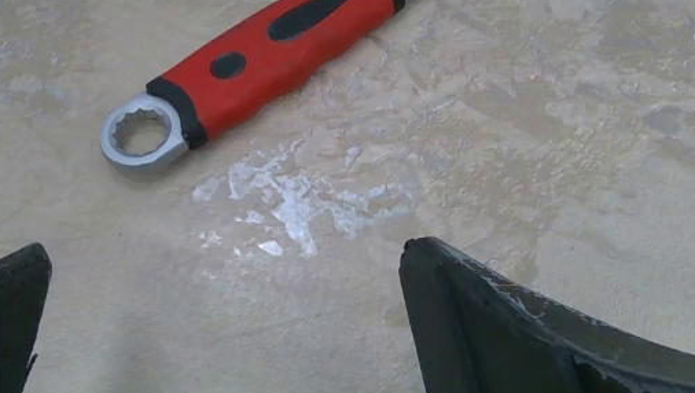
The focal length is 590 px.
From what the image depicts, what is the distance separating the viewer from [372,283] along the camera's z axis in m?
0.20

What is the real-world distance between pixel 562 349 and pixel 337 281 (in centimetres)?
11.4

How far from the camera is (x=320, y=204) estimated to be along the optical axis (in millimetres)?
209

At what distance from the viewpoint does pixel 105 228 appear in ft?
0.65

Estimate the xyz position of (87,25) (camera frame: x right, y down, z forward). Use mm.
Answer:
(-114, -75, 241)

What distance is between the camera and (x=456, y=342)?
4.99 inches

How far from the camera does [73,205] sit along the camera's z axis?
202 mm

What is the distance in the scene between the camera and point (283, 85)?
0.22m

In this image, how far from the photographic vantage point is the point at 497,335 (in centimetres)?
10.6

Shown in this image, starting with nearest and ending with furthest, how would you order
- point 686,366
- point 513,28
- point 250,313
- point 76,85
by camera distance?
point 686,366 → point 250,313 → point 76,85 → point 513,28

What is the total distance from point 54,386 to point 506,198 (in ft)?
0.53

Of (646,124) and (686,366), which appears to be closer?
(686,366)

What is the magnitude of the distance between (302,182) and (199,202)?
0.04 metres

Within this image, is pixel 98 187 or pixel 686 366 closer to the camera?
pixel 686 366

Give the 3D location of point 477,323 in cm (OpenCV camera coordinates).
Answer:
(2.3, 2.3, 11.5)

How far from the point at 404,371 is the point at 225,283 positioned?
6.2 centimetres

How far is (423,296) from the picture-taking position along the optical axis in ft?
0.50

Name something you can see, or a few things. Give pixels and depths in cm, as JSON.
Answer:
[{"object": "red-handled wrench", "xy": [285, 48], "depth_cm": 22.1}]
